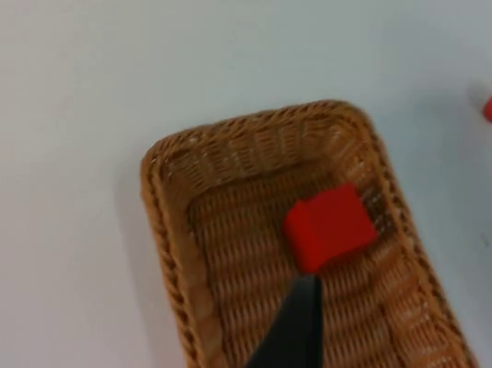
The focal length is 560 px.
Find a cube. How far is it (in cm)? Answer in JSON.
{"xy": [329, 224], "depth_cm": 41.7}
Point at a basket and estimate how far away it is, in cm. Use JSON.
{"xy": [250, 123], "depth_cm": 44.9}
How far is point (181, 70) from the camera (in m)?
0.54
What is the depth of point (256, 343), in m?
0.42
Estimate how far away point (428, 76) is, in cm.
57.9
